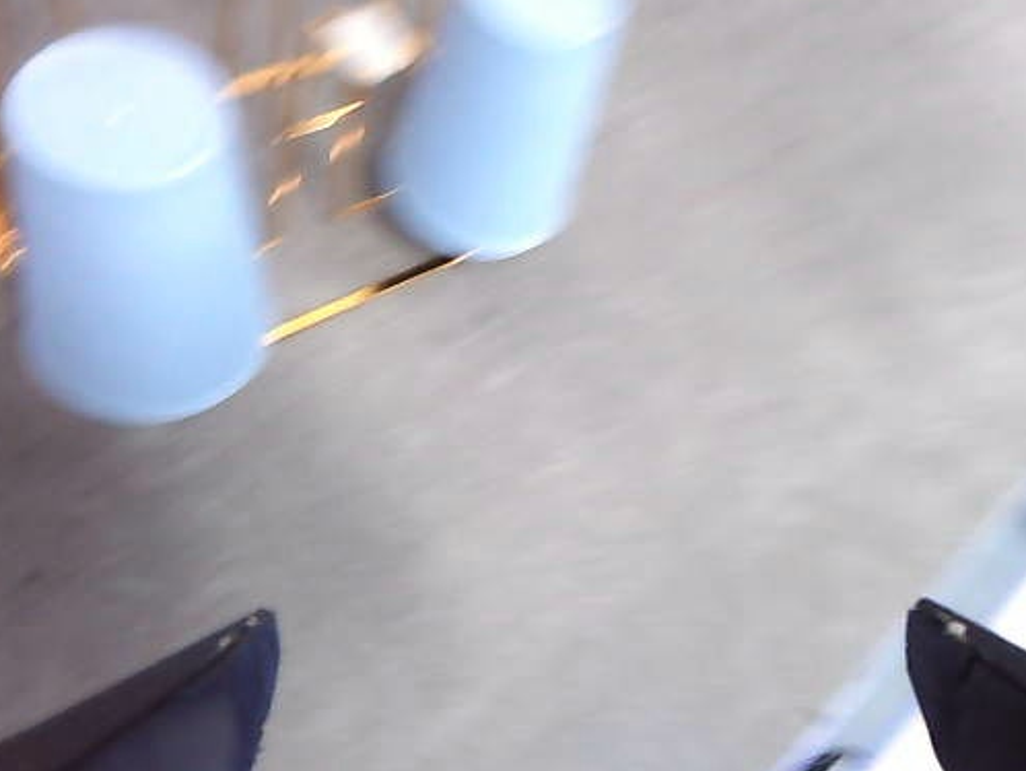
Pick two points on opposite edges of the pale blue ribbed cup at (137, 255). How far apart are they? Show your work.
True size ≈ 14.0 cm
Opposite edges: (117, 28), (153, 422)
Size in pixels = √((153 - 117)² + (422 - 28)²) = 396 px
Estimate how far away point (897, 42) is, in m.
0.696
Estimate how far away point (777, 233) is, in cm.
56.9
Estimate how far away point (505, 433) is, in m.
0.447
